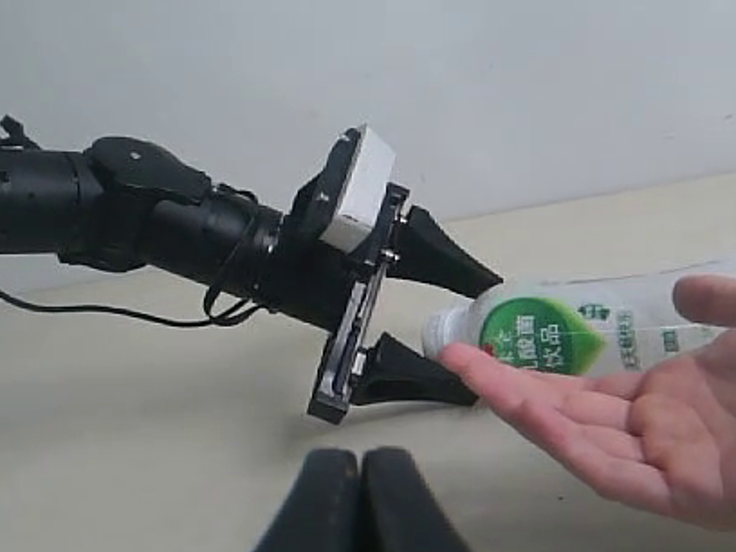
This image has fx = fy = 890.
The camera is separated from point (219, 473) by 57.0 centimetres.
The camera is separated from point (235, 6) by 74.5 centimetres.
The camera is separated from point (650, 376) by 34.5 centimetres.
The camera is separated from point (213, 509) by 53.6 centimetres.
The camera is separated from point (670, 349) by 45.0 centimetres.
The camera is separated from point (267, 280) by 49.0 centimetres.
